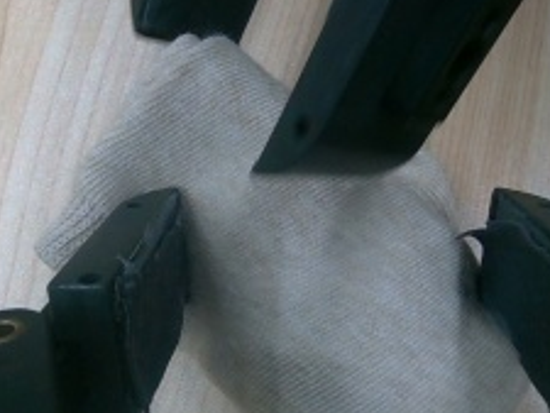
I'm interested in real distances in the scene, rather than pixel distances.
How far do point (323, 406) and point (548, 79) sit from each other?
0.097m

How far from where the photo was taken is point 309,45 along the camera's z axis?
5.46 inches

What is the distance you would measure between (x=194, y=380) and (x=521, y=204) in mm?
77

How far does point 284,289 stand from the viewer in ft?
0.273

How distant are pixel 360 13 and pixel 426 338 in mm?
49

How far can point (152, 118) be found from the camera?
0.087 m

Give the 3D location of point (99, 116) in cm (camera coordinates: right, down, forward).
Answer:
(-4.5, -2.3, 14.1)

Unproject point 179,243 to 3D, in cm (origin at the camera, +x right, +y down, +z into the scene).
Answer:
(-1.5, 0.6, 8.6)

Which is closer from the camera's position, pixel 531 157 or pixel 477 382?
pixel 477 382

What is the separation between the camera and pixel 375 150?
0.078 meters

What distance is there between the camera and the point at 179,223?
3.42 inches

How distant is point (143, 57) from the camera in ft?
0.474

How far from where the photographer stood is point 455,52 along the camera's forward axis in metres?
0.069

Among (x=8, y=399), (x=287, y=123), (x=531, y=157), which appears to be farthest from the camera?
(x=531, y=157)

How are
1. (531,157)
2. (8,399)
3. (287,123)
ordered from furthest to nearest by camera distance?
(531,157) → (287,123) → (8,399)

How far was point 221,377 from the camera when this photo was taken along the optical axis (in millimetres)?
91

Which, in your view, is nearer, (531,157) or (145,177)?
(145,177)

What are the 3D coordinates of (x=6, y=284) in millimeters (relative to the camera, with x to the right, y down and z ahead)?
(-65, 19, 129)

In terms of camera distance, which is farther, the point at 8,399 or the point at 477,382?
the point at 477,382

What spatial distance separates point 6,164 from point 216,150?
0.079 m

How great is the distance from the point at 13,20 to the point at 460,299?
0.141 metres

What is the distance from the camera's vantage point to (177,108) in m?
0.087
